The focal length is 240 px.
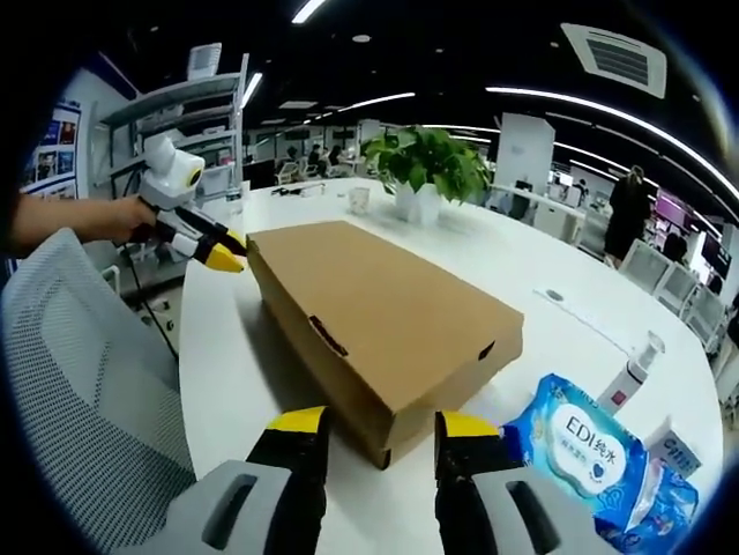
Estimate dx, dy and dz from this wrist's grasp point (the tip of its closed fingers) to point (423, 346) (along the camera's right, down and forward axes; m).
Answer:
(0.013, -0.027, 0.008)

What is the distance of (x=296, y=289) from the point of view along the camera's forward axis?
174 millimetres

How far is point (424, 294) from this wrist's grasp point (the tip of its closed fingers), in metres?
0.081

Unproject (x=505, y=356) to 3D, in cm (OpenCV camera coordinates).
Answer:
(9.7, 4.7, 17.0)

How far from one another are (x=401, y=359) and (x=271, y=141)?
7.159m

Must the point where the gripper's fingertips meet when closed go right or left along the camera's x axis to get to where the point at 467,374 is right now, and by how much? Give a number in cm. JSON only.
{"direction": "right", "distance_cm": 4.0}

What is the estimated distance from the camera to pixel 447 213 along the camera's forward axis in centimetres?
86.8

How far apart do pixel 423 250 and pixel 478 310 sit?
1.220 ft

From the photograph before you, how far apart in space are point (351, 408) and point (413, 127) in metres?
0.649

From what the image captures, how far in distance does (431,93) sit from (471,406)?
5.814m

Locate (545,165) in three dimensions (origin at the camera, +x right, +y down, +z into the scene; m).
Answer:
(3.638, -2.901, 3.916)

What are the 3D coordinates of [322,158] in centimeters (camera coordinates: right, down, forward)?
(-143.0, -339.9, 520.6)

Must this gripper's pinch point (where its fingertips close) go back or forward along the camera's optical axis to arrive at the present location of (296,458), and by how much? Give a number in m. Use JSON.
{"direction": "back", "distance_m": 0.063}

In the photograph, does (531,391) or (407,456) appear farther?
(531,391)

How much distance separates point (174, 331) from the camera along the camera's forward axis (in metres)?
1.256

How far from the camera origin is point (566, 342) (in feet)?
0.942

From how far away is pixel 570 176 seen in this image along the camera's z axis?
13.446 ft

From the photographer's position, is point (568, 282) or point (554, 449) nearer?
point (554, 449)

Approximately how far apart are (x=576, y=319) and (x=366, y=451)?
0.411m

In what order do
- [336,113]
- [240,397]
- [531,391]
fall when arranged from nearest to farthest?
[240,397], [531,391], [336,113]

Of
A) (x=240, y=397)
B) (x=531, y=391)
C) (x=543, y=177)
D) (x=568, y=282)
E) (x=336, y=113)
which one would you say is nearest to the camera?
(x=240, y=397)

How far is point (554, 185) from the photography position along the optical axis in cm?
395.4

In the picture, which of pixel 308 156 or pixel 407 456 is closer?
pixel 407 456

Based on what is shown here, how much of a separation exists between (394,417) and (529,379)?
215mm

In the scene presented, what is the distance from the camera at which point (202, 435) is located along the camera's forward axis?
15.3 cm

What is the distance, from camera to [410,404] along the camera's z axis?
0.106 m

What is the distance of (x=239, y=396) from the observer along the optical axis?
0.199 m
